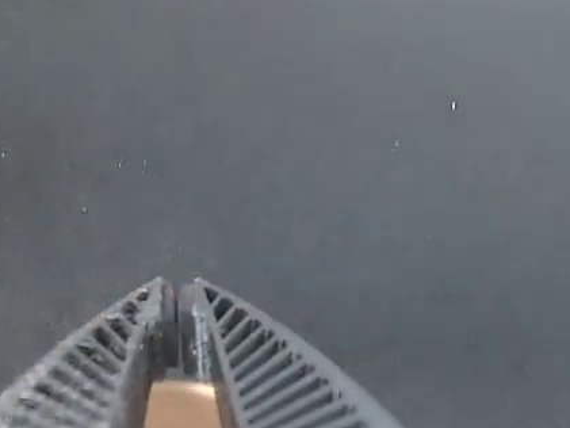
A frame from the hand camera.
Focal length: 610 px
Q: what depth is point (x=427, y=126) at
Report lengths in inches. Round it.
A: 12 in.
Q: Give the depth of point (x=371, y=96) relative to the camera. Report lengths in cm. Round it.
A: 31 cm.
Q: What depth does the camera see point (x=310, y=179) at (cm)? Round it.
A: 27 cm.
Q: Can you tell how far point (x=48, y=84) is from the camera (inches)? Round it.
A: 11 in.
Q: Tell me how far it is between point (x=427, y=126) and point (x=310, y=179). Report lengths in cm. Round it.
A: 7 cm.
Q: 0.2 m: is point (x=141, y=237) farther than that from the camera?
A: Yes.
